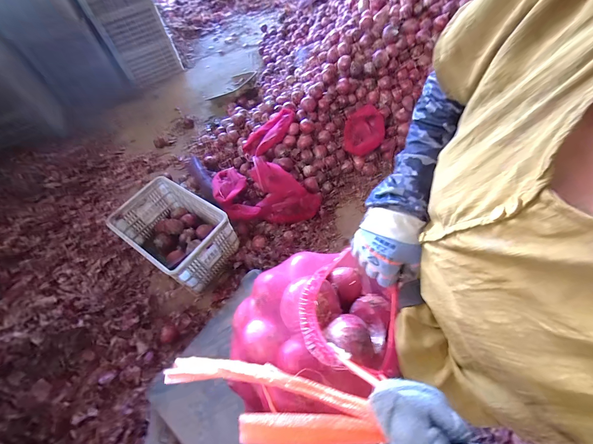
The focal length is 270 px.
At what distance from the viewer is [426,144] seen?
1.139 ft

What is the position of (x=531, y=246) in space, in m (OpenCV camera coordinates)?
(0.148, 0.015, 0.171)

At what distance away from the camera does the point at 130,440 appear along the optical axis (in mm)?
1016

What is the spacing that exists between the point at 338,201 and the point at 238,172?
660 millimetres

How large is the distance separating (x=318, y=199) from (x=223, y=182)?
0.554 m

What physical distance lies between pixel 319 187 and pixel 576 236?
145.1 cm

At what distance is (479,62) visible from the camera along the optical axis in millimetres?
250

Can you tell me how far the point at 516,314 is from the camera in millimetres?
205

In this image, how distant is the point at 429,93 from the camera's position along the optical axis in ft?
1.150

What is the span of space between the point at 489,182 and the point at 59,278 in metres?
1.875

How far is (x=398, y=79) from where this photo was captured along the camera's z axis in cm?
167.5

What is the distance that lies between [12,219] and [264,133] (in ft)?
5.746

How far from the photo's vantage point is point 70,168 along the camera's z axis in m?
2.159

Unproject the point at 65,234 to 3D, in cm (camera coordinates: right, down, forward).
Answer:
(-144.2, 7.8, 169.2)

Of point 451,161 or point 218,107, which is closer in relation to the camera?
point 451,161

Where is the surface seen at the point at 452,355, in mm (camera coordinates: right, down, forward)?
(186, 160, 323)

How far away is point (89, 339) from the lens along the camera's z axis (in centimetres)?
124.2

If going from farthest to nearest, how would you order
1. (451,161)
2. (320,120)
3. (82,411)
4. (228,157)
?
(228,157), (320,120), (82,411), (451,161)

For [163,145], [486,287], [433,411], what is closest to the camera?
[433,411]

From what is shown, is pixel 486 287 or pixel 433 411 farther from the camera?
pixel 486 287

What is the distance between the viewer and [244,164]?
1.724 meters

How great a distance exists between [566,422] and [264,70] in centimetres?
281.3

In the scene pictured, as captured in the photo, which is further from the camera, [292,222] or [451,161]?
[292,222]
